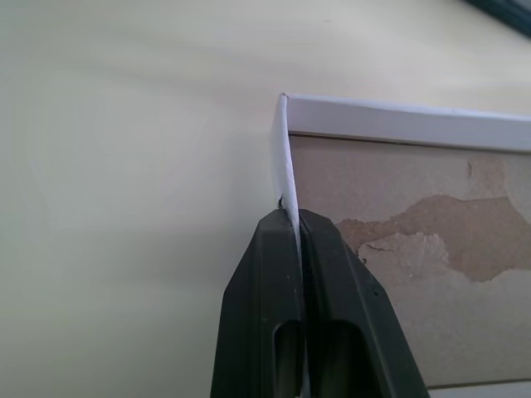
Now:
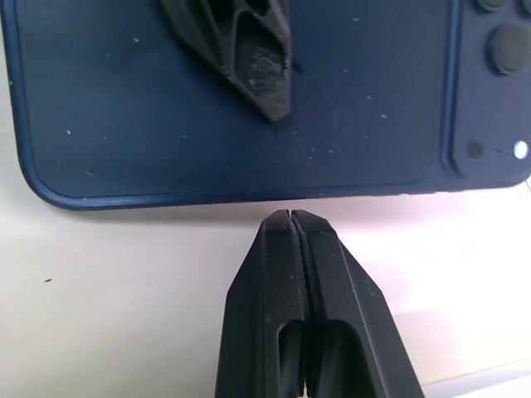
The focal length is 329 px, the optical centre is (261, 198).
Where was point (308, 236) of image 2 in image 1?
on the gripper
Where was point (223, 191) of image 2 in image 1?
out of view
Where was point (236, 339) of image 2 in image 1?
on the gripper
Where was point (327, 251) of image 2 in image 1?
on the gripper
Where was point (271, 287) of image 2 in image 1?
on the gripper
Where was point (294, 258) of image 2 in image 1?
on the gripper
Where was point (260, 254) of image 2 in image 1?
on the gripper
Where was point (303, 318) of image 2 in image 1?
on the gripper
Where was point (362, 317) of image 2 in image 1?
on the gripper
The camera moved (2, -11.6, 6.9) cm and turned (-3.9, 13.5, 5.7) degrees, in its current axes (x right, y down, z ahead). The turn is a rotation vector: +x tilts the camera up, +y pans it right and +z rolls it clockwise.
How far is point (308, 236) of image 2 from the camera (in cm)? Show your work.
Same point in image 1: it moves with the camera, so can't triangulate
Depth ~ 7.5 cm
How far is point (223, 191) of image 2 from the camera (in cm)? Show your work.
Same point in image 1: out of view, so can't triangulate
Depth ~ 9.0 cm
